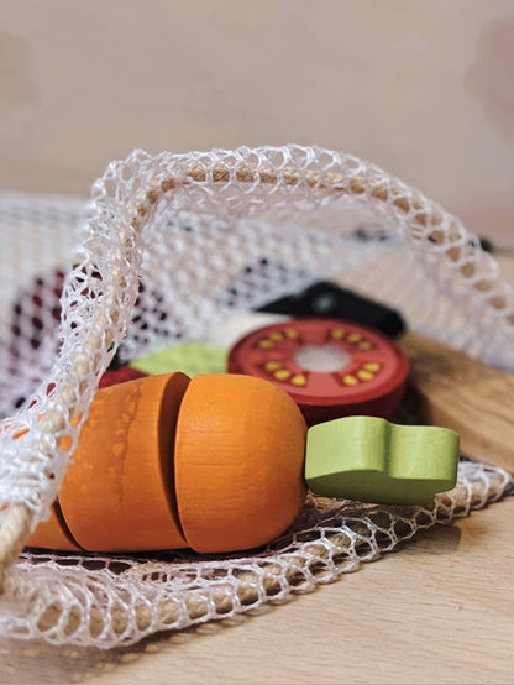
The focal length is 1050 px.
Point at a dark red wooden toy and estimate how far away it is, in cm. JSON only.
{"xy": [326, 366], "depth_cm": 27.6}
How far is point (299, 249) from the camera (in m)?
0.355
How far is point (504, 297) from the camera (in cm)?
28.1
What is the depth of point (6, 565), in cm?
18.9
